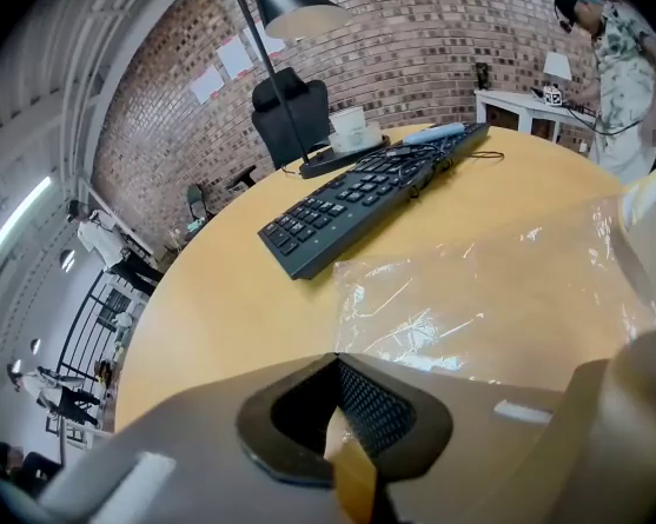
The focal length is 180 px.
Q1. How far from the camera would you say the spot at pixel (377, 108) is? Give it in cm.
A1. That's 104.4 centimetres.

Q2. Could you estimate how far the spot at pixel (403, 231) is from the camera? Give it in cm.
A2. Estimated at 16.2 centimetres.

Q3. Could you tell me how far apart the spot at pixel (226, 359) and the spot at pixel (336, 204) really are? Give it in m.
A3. Roughly 0.194 metres in a straight line.

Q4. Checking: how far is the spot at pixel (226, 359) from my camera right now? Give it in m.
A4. That's 0.144 metres.

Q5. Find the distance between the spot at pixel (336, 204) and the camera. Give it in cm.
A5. Looks like 18.9 centimetres.

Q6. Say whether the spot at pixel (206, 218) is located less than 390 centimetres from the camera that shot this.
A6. Yes

